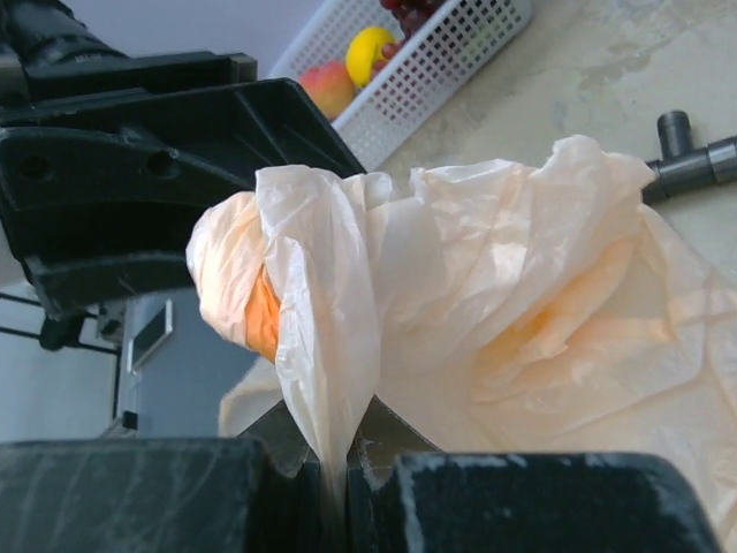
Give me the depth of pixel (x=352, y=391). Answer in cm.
9.6 cm
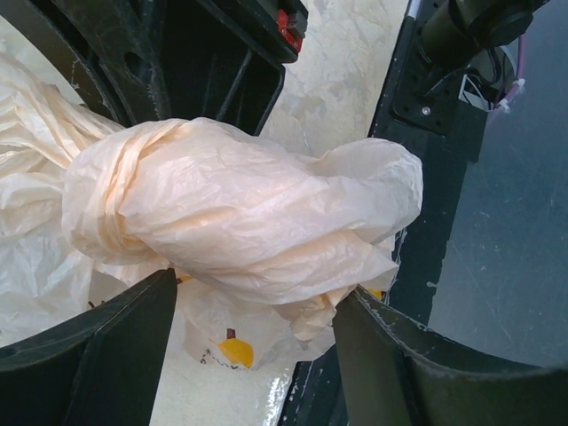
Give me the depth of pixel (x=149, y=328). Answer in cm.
11.2 cm
